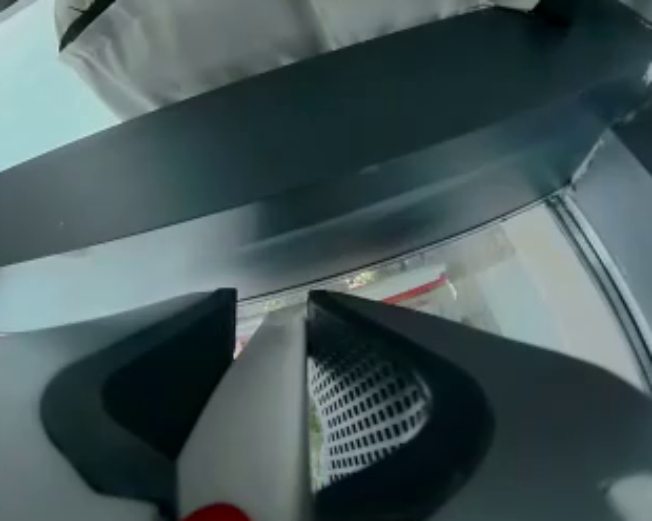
Is the separation between pixel <15, 326> and the camera under 10 cm? Yes or no?
No.
Is the separation between pixel <381, 398> and the camera under 15 cm? Yes or no?
Yes.
Is the separation between pixel <375, 177> and the camera under 20 cm? Yes or no?
Yes.
